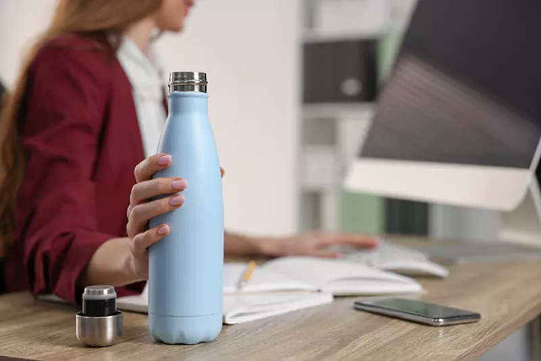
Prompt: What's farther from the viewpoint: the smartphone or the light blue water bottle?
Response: The smartphone

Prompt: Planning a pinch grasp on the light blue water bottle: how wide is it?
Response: 2.6 in

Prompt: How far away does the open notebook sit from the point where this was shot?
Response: 46.1 in

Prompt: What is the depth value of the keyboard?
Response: 54.6 in

